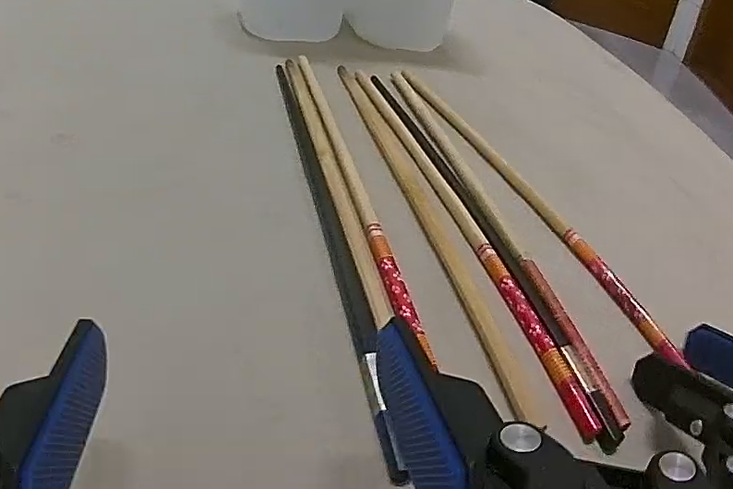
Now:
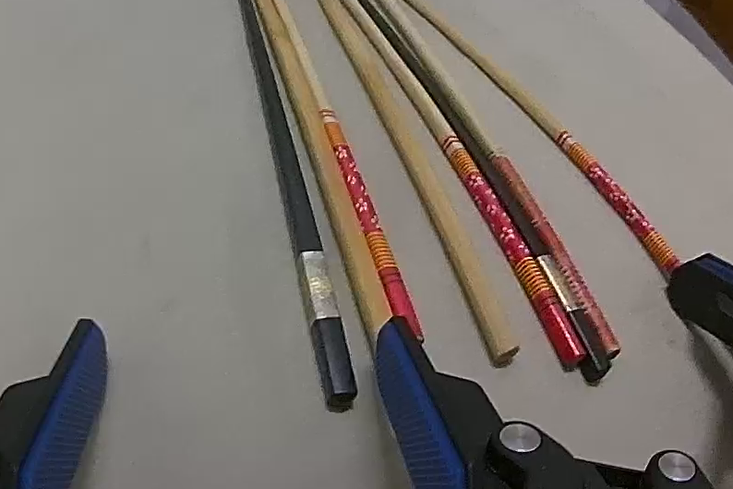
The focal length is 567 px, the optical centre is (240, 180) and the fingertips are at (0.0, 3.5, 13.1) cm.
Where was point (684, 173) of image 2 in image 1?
[684, 258]
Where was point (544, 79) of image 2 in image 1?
[563, 179]
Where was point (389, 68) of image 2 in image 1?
[428, 181]
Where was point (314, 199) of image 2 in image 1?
[367, 308]
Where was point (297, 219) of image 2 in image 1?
[360, 329]
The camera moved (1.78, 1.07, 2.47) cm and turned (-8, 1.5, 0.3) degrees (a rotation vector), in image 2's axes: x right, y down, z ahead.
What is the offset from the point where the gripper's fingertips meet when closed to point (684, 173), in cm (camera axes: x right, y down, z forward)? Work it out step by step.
Same point in image 1: (684, 258)
Lens distortion: too large to triangulate
Depth by eye ≈ 20.1 cm
Right of the camera ≈ 20.4 cm
Down from the camera ≈ -0.4 cm
From the fingertips = (right, down, depth) − fingertips = (20.4, -0.4, 20.1) − (0.0, 3.5, 13.1) = (20.4, -3.9, 7.0) cm
Would the fingertips close on that exact spot? no
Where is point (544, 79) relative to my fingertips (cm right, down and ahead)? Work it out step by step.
Same point in image 1: (563, 179)
Lens distortion: too large to triangulate
Depth by eye ≈ 23.6 cm
Right of the camera ≈ 14.3 cm
Down from the camera ≈ -4.8 cm
From the fingertips = (right, down, depth) − fingertips = (14.3, -4.8, 23.6) − (0.0, 3.5, 13.1) = (14.3, -8.3, 10.5) cm
Would the fingertips close on that exact spot? no
